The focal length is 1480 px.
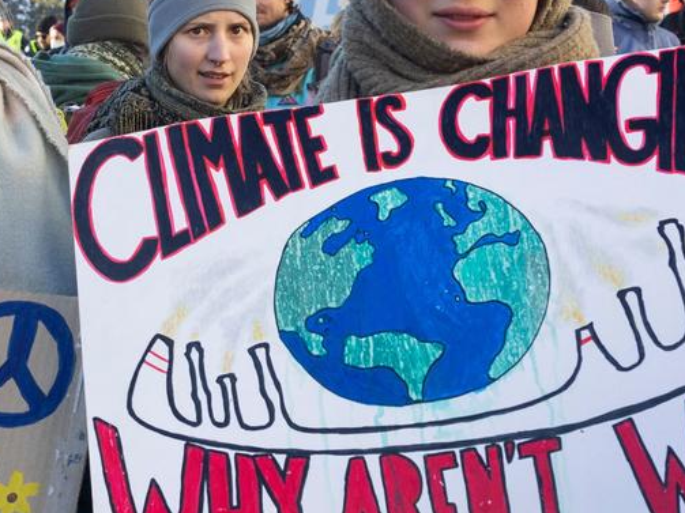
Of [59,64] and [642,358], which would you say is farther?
[59,64]

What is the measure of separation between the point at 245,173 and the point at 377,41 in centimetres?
31

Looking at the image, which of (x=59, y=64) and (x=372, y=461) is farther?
(x=59, y=64)

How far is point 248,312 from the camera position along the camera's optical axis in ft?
6.38

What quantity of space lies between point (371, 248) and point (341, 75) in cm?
37

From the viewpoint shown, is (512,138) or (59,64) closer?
(512,138)

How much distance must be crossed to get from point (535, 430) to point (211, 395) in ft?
1.36

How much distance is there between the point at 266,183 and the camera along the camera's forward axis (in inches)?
78.5

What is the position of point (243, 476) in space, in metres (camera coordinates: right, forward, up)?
(-0.13, 1.90, -0.28)

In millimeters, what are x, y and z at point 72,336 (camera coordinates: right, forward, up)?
(-386, 2105, -116)

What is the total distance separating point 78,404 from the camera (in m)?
2.09

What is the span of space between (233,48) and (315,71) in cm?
202

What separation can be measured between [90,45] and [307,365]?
15.1 ft

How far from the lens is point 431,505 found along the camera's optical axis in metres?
1.89

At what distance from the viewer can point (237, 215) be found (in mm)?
1975

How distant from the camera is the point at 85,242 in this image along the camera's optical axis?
1.94 meters

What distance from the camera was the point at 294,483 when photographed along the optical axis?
1.90m

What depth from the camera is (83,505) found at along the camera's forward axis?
2150 millimetres

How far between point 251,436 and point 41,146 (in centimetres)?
70

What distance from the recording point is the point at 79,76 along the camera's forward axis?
595 cm

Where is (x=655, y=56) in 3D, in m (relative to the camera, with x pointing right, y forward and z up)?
(0.43, 2.06, 0.27)
